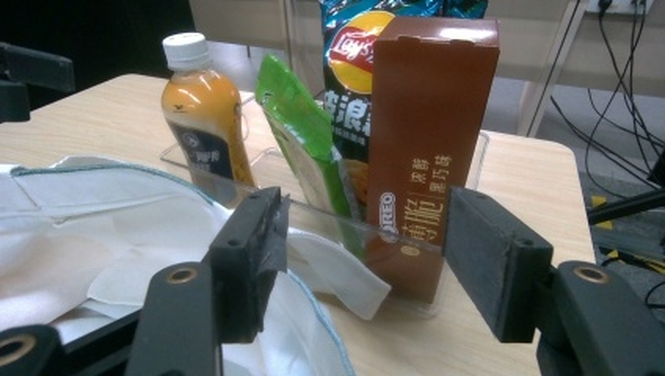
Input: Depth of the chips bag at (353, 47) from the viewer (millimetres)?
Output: 241 millimetres
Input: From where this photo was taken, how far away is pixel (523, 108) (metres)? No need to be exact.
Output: 1.72 metres
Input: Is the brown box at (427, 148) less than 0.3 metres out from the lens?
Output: yes
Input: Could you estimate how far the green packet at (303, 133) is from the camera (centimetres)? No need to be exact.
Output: 20 centimetres
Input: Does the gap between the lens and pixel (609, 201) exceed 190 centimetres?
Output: no
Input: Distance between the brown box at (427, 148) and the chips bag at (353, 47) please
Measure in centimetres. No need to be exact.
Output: 11 centimetres
